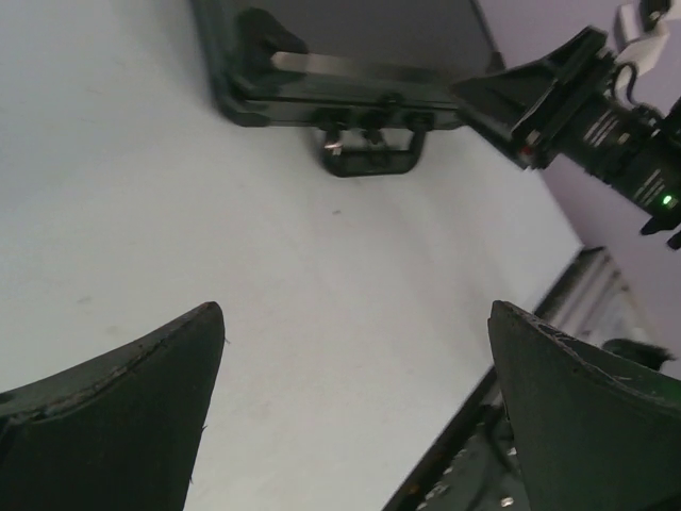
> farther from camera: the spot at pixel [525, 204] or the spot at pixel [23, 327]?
the spot at pixel [525, 204]
